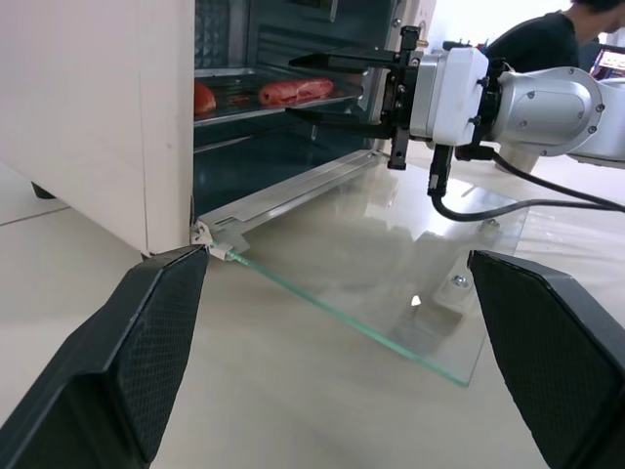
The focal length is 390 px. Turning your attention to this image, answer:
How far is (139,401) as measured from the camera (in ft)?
0.205

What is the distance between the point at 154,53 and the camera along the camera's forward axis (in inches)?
6.47

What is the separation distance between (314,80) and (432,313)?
8.88 inches

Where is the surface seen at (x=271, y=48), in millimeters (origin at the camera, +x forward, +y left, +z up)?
(447, 47, 220)

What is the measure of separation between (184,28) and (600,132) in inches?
10.54

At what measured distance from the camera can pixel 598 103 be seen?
0.811 ft

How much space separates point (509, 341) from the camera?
0.267ft

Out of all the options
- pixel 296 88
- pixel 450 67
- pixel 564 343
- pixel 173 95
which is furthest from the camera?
pixel 296 88

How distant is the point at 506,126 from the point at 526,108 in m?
0.016

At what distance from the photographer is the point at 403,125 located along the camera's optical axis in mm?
266

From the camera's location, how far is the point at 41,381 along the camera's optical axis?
0.055 m

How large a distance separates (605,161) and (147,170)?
0.305 meters

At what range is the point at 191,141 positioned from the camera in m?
0.186

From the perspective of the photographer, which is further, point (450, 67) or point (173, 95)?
point (450, 67)

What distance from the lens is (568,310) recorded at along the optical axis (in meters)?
0.066

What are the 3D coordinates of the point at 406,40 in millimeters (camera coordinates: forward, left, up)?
(262, -65, 134)

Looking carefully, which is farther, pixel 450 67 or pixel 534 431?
pixel 450 67

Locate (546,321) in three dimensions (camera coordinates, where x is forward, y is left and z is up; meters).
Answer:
(0.070, -0.043, -0.016)

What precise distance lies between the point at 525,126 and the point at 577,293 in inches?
8.97

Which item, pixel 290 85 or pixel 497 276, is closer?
pixel 497 276

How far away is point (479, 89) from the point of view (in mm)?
245

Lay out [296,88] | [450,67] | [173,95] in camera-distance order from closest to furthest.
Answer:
[173,95]
[450,67]
[296,88]

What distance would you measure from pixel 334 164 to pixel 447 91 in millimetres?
133
